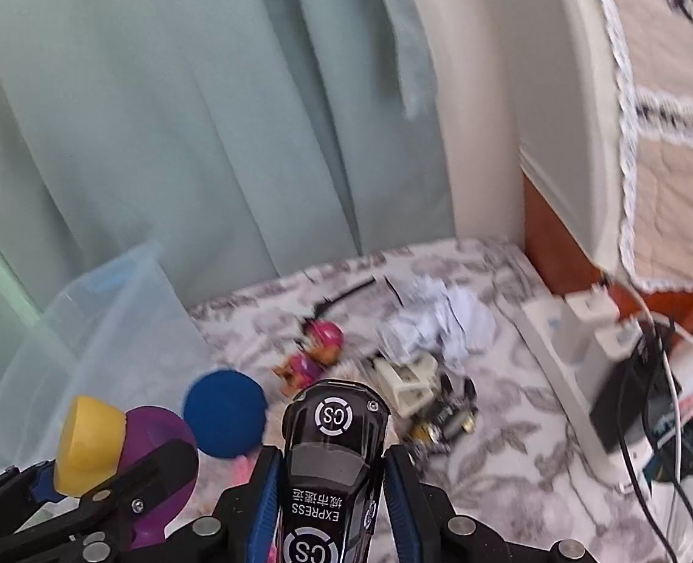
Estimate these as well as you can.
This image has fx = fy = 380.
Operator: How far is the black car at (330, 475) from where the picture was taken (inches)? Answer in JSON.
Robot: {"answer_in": 3.7}
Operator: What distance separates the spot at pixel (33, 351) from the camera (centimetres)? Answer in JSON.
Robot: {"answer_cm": 34.4}
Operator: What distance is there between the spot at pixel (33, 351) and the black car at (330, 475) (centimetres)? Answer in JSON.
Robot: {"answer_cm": 46.3}
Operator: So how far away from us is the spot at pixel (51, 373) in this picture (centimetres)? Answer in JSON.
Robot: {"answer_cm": 36.3}
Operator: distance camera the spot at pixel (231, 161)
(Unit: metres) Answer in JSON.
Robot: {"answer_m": 0.384}
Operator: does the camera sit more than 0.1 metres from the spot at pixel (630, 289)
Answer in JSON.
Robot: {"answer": true}
